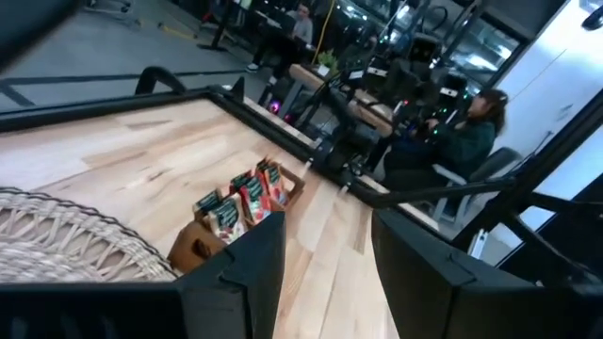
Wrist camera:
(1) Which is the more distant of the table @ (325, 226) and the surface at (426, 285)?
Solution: the table @ (325, 226)
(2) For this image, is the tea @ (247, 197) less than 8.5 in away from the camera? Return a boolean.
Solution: false
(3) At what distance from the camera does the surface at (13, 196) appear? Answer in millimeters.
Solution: 297 mm
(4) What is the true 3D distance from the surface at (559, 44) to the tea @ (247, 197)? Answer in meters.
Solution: 4.811 m
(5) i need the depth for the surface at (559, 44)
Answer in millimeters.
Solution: 3654 mm
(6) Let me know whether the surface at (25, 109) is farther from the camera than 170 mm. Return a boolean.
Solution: true
